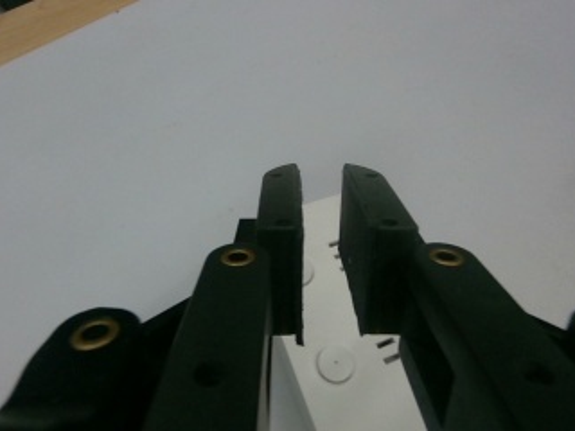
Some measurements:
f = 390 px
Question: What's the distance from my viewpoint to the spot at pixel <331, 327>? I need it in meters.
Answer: ~0.161 m

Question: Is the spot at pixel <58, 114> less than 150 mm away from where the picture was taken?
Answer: No

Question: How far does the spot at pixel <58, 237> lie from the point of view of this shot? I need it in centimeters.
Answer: ~21.7 cm

